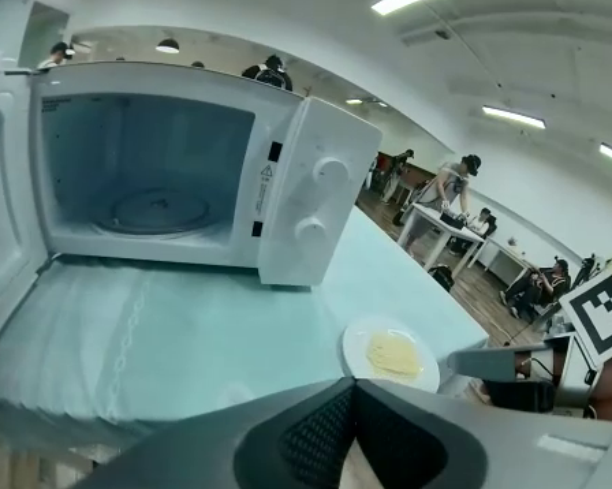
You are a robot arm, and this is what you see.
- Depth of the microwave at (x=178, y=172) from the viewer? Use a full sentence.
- From the viewpoint of this photo, the microwave at (x=178, y=172) is 16.3 inches away.
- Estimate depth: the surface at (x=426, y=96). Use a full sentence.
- The estimated depth of the surface at (x=426, y=96) from the camera is 135.0 inches.
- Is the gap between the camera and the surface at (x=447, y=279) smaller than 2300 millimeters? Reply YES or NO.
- YES
